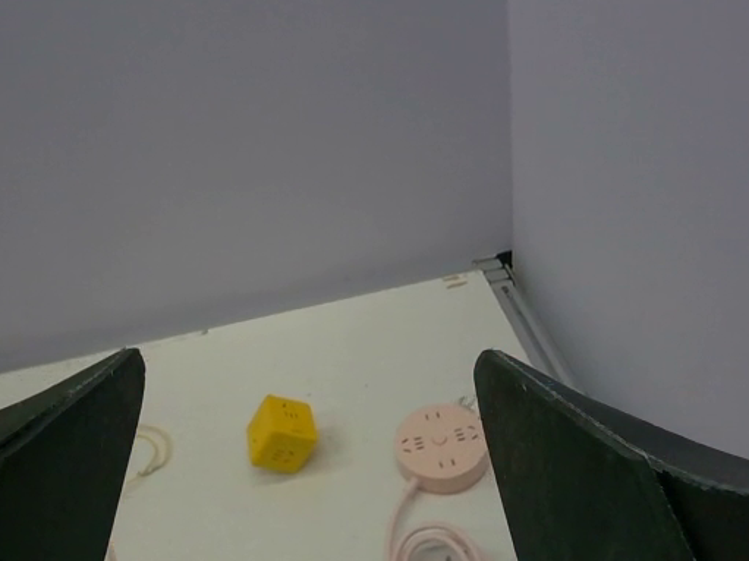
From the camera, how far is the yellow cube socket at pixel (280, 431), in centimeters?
I'd estimate 62.9 cm.
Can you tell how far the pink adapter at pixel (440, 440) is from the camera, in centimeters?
It's roughly 62.8 cm from the lens.
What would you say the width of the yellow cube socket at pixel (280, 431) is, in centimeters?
8.1 cm or so.
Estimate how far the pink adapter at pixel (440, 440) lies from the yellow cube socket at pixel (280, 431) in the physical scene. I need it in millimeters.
They're about 174 mm apart.
